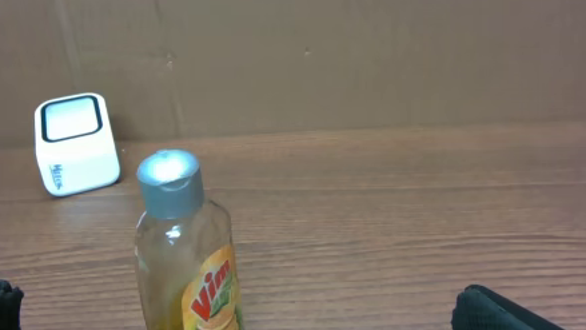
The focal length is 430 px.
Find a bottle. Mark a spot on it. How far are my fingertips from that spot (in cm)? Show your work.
Where the fingertips would meet: pixel (247, 305), depth: about 9.5 cm
Bottle: pixel (182, 247), depth: about 22.2 cm
Forward = object depth - fingertip depth = 22.2 - 9.5 = 12.7 cm
Right of the fingertips: about -3.4 cm
Down from the fingertips: about 1.7 cm
Straight-line distance = sqrt(forward^2 + right^2 + down^2) = sqrt(12.7^2 + (-3.4)^2 + 1.7^2) = 13.3 cm
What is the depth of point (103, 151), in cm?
52.3
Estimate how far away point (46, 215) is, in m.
0.493
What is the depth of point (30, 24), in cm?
60.8
